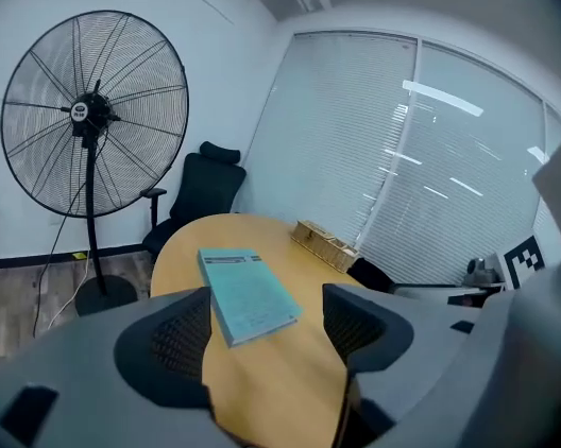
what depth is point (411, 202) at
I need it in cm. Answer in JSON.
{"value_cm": 76.1}

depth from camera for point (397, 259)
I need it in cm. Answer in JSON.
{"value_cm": 82.4}

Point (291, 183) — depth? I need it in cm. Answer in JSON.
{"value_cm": 109.0}

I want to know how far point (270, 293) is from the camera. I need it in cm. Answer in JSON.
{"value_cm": 34.2}

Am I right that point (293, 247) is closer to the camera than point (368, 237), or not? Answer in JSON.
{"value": true}

